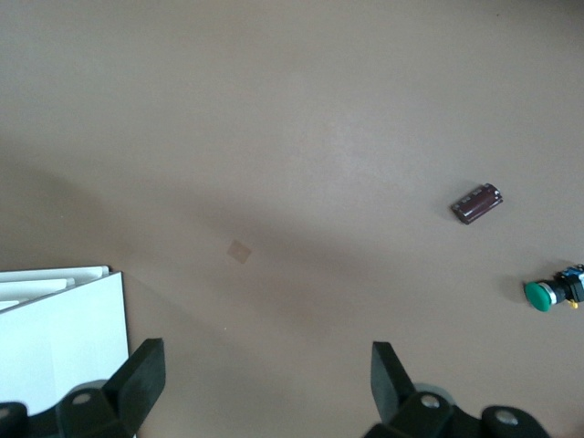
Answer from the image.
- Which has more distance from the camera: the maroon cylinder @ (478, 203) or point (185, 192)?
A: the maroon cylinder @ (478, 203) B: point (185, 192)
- B: point (185, 192)
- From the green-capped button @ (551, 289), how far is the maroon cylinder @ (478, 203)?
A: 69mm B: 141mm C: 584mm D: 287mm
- B: 141mm
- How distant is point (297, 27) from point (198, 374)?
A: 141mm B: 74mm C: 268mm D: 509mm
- D: 509mm
